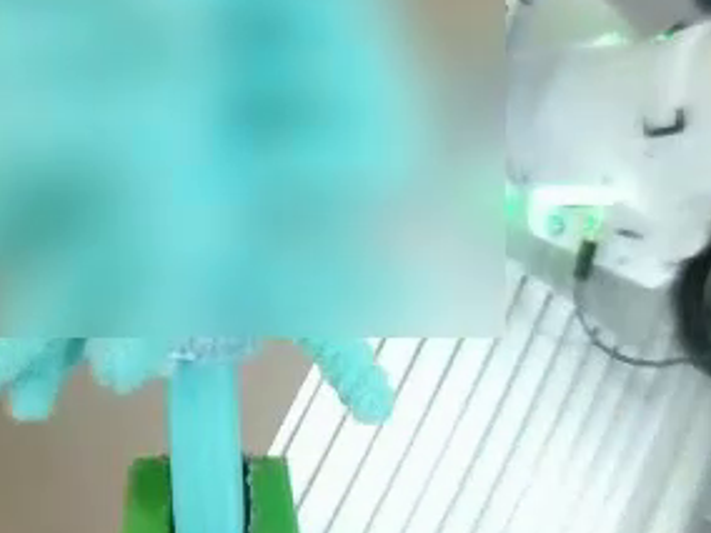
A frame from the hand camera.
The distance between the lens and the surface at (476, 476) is 69 cm.
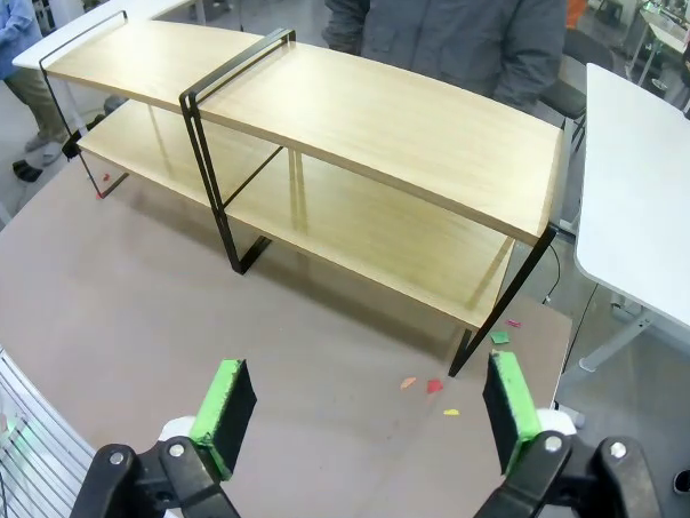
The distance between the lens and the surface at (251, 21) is 293 cm.
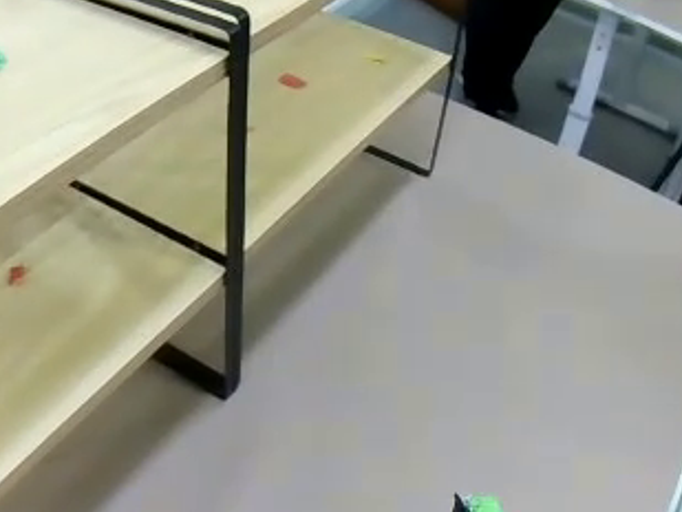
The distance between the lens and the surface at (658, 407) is 75 cm.
